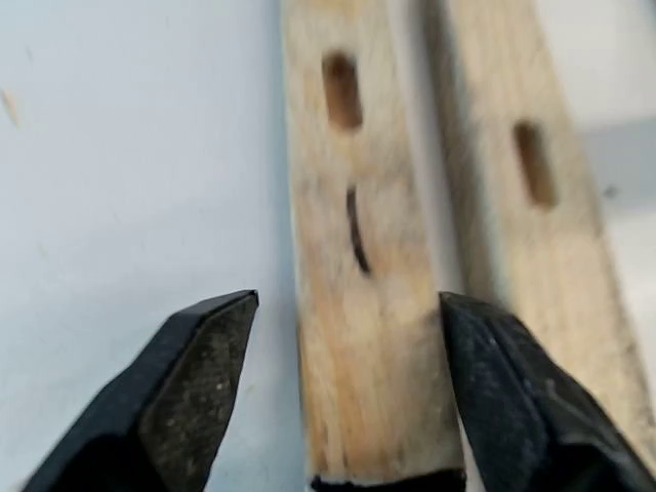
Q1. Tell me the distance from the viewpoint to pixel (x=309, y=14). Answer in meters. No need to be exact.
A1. Looks like 0.11 meters.

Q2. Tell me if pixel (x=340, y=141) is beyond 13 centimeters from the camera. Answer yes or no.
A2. no

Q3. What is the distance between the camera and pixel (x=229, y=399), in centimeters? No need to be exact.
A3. Estimated at 8 centimeters.

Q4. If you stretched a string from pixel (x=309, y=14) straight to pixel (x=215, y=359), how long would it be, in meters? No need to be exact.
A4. ~0.12 meters

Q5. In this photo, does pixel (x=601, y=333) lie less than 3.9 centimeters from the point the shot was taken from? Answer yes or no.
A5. no

